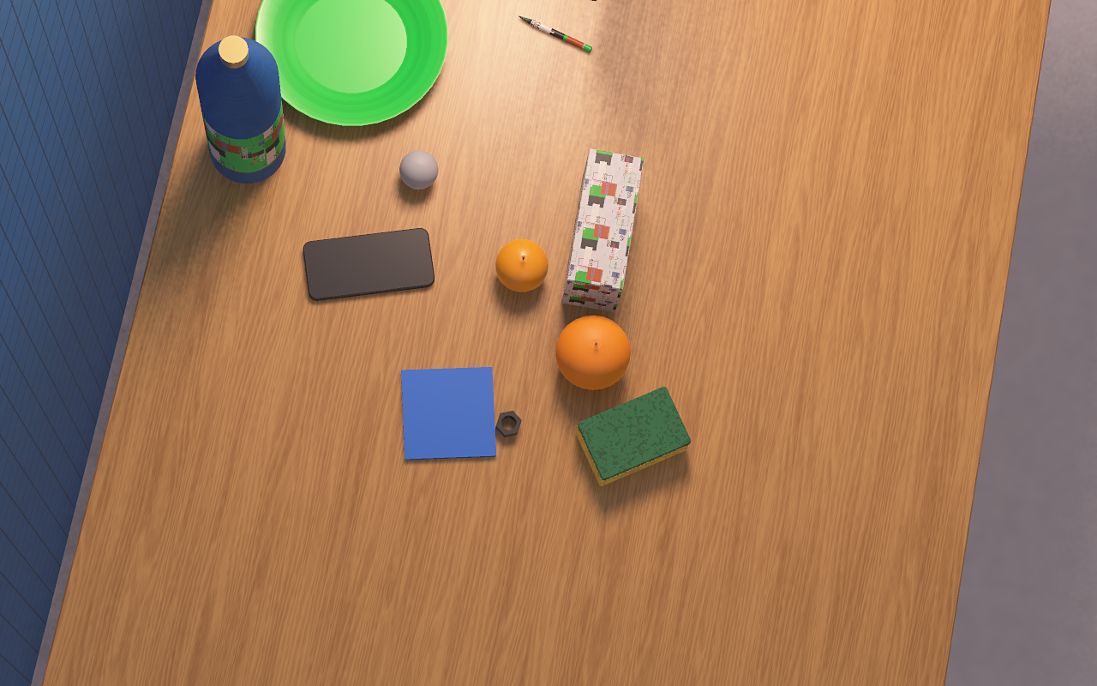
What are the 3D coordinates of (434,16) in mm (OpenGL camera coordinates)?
(-133, 379, -2939)

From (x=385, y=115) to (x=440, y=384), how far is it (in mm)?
320

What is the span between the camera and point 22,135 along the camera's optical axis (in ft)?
9.181

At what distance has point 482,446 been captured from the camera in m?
2.830

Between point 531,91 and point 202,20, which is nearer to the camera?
point 531,91

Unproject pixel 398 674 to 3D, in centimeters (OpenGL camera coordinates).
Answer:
(-16.3, -36.2, -276.6)

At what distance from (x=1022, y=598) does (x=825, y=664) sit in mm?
1057

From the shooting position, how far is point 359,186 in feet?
9.521

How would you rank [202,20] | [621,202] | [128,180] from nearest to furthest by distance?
[621,202], [128,180], [202,20]

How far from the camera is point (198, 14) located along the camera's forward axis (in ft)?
12.837

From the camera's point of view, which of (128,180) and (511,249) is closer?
(511,249)

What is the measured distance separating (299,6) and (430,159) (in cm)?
24.9

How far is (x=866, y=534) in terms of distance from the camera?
9.318ft

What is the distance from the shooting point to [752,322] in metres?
2.893

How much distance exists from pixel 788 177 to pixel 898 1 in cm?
26.2

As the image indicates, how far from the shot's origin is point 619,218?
281.2 centimetres

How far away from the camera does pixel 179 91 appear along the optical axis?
3.884 meters
